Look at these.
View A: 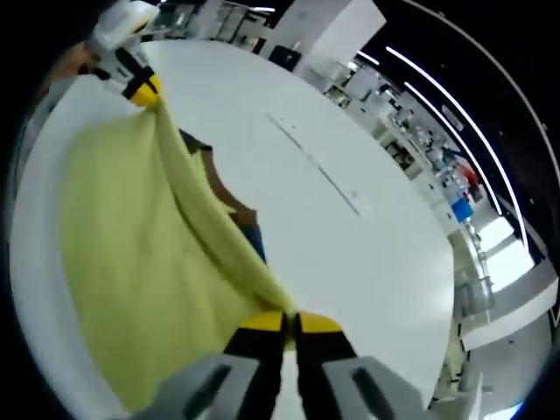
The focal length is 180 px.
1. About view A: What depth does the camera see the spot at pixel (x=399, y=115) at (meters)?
3.533 m.
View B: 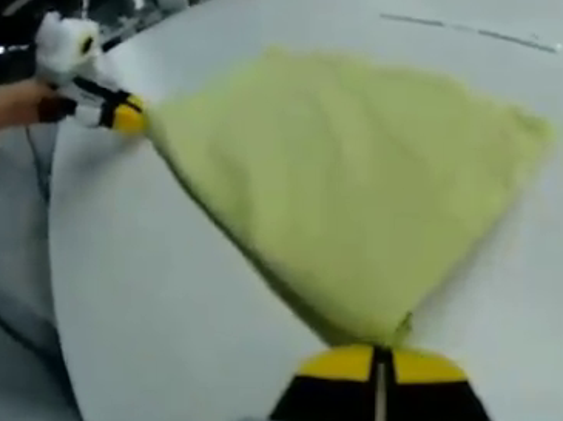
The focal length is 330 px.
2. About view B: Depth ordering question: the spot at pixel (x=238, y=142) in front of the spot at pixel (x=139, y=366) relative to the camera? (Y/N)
N.
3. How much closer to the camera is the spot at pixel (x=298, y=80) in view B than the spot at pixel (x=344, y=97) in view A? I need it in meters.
1.768 m.
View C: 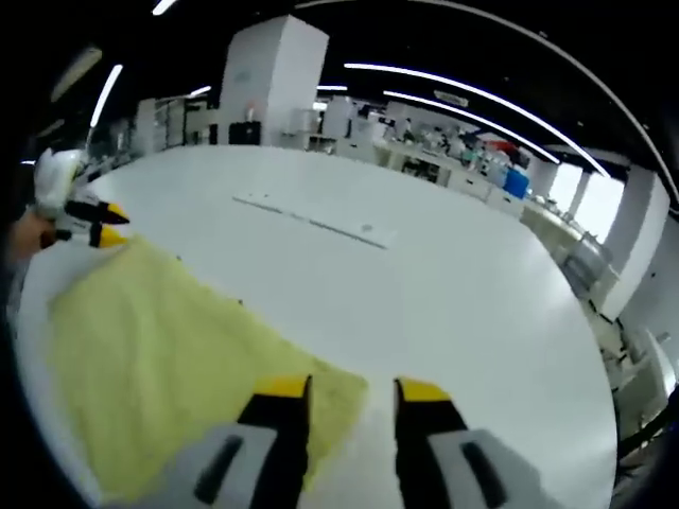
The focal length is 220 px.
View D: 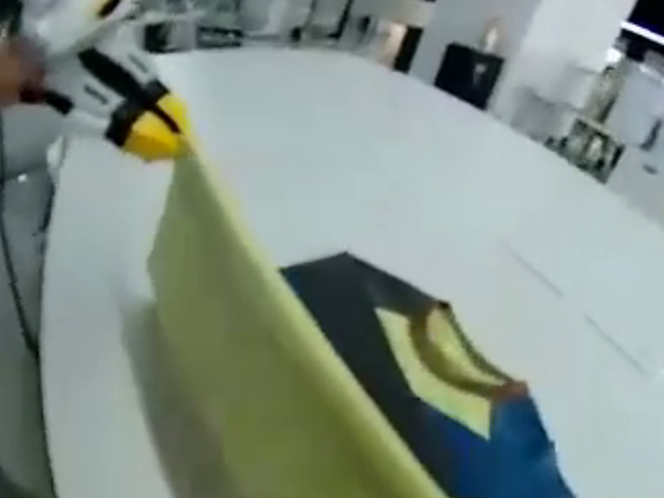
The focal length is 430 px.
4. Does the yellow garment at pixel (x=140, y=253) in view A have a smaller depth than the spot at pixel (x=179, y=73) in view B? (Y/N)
Y.
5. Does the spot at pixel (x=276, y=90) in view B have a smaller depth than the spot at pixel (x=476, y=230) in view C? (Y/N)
Y.
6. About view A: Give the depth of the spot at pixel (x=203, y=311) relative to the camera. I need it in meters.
0.118 m.
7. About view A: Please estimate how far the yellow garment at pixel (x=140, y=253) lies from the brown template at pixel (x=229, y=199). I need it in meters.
0.111 m.
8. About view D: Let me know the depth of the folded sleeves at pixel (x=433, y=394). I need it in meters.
0.325 m.
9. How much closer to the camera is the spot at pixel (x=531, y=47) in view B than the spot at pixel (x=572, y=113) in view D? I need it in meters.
2.020 m.
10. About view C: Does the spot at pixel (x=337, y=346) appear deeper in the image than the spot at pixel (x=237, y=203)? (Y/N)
N.
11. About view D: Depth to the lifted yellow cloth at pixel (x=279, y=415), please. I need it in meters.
0.170 m.
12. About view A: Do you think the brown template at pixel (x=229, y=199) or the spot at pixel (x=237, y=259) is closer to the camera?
The spot at pixel (x=237, y=259).
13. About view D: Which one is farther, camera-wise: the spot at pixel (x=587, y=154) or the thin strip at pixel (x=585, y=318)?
The spot at pixel (x=587, y=154).
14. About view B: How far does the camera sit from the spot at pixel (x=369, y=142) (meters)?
0.213 m.
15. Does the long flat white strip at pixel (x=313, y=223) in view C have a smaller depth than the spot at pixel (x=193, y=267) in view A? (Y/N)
N.
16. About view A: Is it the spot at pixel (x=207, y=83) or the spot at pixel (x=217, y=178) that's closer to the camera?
The spot at pixel (x=217, y=178).
